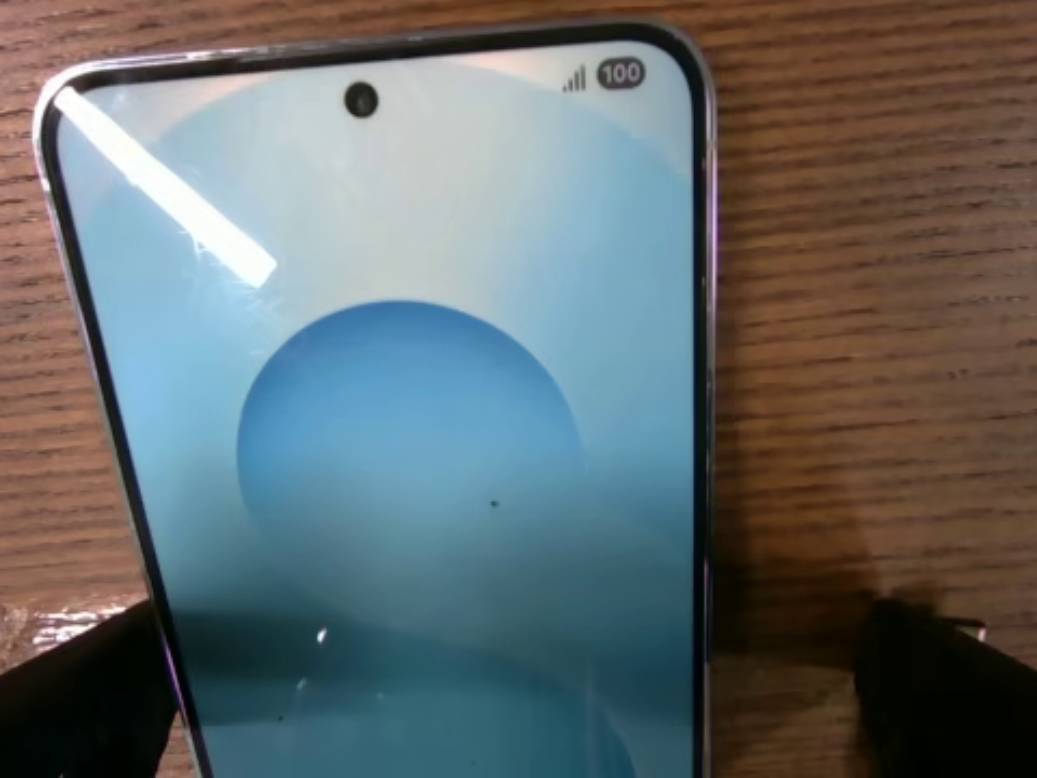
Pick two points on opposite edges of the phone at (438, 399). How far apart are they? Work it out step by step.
Real span: about 7.0 cm
Endpoints: (102, 399), (711, 399)
Span in pixels = 711 - 102 = 609 px
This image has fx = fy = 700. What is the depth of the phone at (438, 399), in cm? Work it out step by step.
Depth = focal length * real span / span in pixels = 700 * 7.0 / 609 = 8.0 cm
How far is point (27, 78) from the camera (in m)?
0.079
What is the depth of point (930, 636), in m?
0.081
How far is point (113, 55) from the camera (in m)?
0.078
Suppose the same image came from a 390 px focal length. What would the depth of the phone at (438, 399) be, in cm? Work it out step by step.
Depth = focal length * real span / span in pixels = 390 * 7.0 / 609 = 4.5 cm
